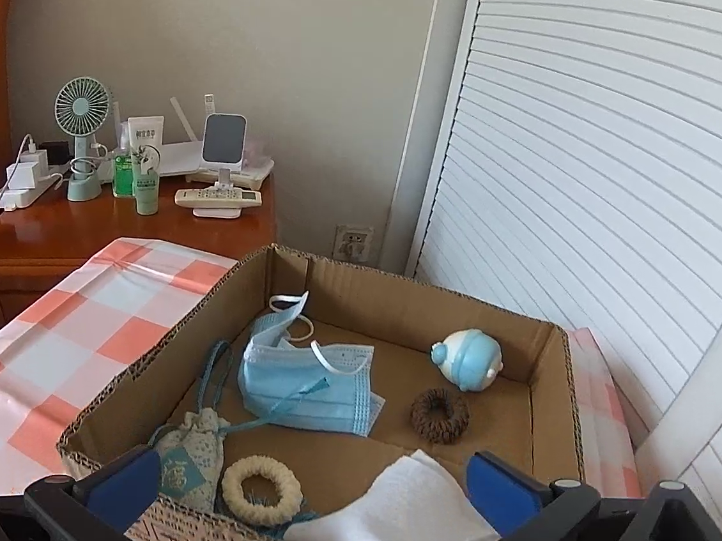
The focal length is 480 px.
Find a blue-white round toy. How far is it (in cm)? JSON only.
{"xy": [466, 361], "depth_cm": 34.0}
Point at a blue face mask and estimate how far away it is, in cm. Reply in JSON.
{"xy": [307, 384], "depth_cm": 29.9}
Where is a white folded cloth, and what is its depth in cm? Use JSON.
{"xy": [409, 511], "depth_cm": 23.8}
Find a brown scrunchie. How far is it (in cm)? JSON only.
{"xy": [439, 407], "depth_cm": 33.8}
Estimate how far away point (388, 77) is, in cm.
85.0
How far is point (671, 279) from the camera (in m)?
0.355
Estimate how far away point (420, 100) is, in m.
0.869
